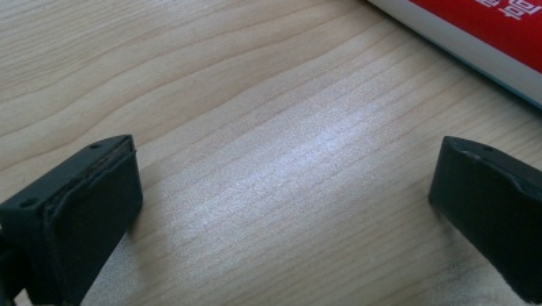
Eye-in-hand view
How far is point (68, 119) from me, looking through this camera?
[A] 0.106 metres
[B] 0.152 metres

A

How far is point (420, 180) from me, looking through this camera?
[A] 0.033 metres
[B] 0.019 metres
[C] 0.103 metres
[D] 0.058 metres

C

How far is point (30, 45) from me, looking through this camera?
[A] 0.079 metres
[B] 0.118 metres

B

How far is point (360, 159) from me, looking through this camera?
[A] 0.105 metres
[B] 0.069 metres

A

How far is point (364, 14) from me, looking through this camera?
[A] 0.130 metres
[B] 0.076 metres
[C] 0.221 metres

A

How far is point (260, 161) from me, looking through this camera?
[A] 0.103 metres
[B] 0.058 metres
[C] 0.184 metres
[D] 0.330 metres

A

